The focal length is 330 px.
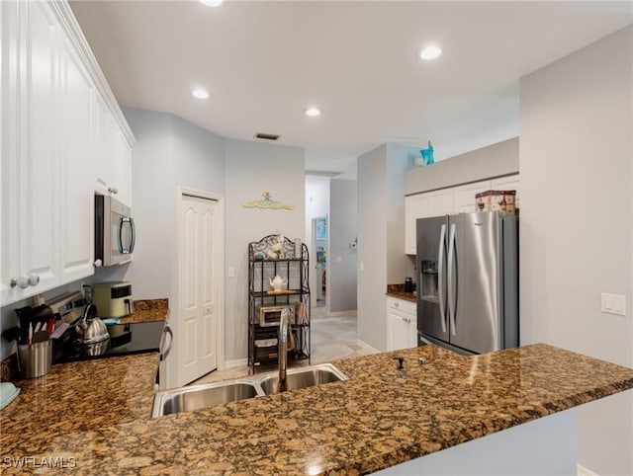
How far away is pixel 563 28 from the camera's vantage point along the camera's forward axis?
6.22 ft

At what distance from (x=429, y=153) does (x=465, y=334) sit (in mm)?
2292

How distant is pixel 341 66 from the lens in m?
2.33

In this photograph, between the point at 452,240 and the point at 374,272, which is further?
the point at 374,272

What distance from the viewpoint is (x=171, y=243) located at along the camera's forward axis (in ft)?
10.3

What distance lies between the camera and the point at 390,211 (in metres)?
4.21

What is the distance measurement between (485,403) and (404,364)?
38 cm

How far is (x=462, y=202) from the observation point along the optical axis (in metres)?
3.44

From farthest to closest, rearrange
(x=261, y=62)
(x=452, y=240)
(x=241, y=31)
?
(x=452, y=240), (x=261, y=62), (x=241, y=31)

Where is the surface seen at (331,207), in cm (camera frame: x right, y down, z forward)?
(31, -62, 684)

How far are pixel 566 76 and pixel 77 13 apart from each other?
2947 millimetres

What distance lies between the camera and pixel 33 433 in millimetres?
1027

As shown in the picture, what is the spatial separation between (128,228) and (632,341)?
3.18m

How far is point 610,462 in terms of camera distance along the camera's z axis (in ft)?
6.39

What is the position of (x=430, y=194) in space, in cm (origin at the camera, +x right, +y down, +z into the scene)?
(132, -51, 385)

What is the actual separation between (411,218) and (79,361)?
3.52 metres

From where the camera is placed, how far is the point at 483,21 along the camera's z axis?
1836 mm

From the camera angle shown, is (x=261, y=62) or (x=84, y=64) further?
(x=261, y=62)

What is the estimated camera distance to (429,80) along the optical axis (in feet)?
8.32

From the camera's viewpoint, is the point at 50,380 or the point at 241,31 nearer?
the point at 50,380

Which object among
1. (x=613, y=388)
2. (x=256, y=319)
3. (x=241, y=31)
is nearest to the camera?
(x=613, y=388)

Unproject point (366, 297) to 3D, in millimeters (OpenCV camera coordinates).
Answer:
(693, 830, 4637)

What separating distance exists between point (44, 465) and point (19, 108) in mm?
973
